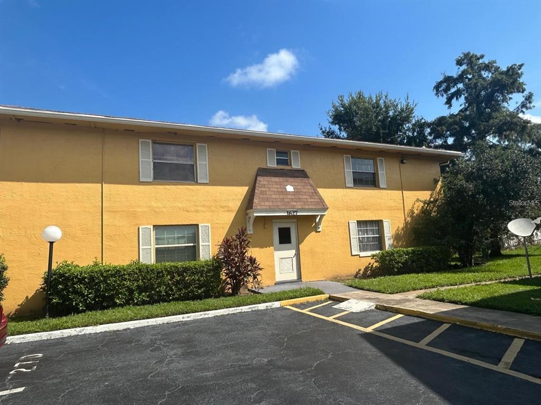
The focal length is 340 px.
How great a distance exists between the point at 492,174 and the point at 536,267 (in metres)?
3.65

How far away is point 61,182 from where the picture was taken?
9.08 metres

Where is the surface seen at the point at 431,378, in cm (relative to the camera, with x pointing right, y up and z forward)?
(186, -204, 389)

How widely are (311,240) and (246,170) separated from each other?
3.40 metres

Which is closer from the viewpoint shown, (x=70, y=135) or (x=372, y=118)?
(x=70, y=135)

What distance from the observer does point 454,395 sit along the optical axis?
3.45 meters

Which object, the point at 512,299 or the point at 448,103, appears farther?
the point at 448,103

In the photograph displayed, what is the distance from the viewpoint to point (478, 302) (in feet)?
23.2

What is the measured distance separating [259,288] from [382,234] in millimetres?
5884

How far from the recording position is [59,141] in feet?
30.2

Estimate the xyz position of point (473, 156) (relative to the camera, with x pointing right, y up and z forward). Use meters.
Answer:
(8.96, 2.04, 14.85)

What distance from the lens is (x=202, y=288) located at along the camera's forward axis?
9.16m

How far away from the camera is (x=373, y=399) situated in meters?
3.46

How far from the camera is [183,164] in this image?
1067 cm

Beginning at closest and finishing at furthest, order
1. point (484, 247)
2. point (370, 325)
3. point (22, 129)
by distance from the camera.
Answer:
point (370, 325), point (22, 129), point (484, 247)

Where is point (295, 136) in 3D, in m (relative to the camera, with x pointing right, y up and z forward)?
(0.86, 2.28, 11.59)

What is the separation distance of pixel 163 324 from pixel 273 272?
15.6ft

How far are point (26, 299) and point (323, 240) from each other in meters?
8.86

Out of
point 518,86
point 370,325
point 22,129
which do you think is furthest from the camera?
point 518,86

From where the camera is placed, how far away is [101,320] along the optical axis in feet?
22.6

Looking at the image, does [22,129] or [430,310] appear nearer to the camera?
[430,310]

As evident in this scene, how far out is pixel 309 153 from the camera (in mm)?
12602

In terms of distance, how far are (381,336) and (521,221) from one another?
7991 mm
